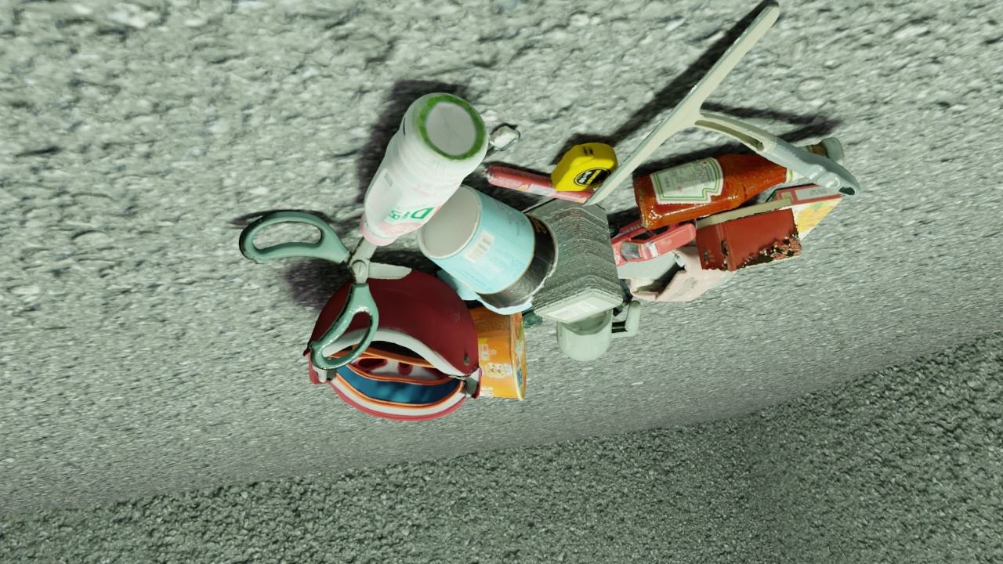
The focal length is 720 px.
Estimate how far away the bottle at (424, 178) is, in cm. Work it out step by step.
Endpoints: (471, 104), (360, 231)
Real span ≈ 14.5 cm
Span in the image = √((471 - 360)² + (231 - 104)²) = 169 px
Distance from the camera = focal length · real span / span in the image = 720 · 14.5 / 169 = 61.8 cm
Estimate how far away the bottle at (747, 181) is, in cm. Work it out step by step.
Endpoints: (636, 202), (842, 151)
Real span ≈ 21.8 cm
Span in the image = √((842 - 636)² + (202 - 151)²) = 212 px
Distance from the camera = focal length · real span / span in the image = 720 · 21.8 / 212 = 74.0 cm
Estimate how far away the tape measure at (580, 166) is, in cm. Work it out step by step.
Endpoints: (554, 167), (616, 167)
Real span ≈ 5.8 cm
Span in the image = 616 - 554 = 62 px
Distance from the camera = focal length · real span / span in the image = 720 · 5.8 / 62 = 67.4 cm
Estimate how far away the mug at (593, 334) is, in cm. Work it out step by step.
Endpoints: (558, 345), (639, 319)
Real span ≈ 12.4 cm
Span in the image = √((639 - 558)² + (345 - 319)²) = 85 px
Distance from the camera = focal length · real span / span in the image = 720 · 12.4 / 85 = 105.0 cm
